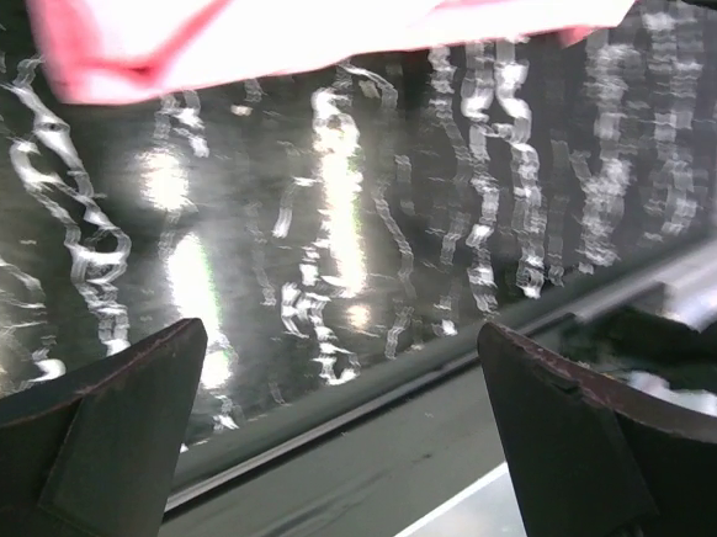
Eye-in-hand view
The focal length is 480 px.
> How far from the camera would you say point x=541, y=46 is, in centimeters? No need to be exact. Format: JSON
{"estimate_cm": 40}
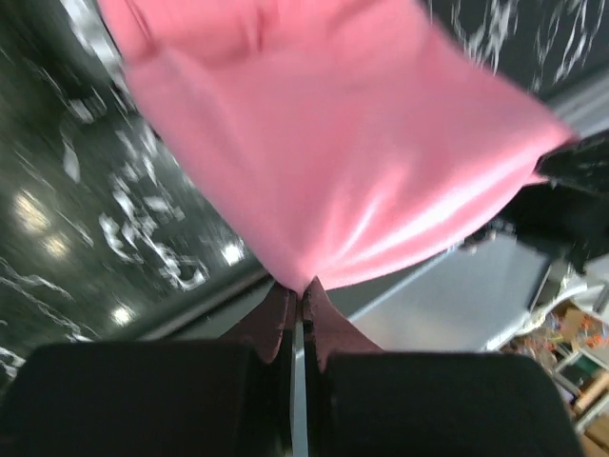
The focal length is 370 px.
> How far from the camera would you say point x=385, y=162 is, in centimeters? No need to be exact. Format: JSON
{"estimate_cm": 18}
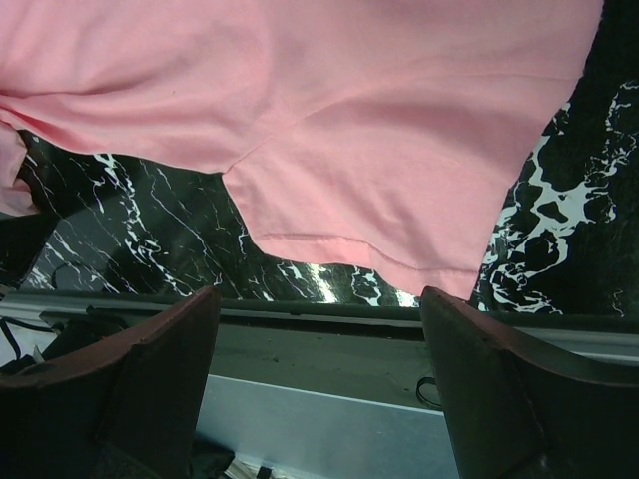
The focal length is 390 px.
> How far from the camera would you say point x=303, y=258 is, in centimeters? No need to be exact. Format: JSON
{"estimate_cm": 30}
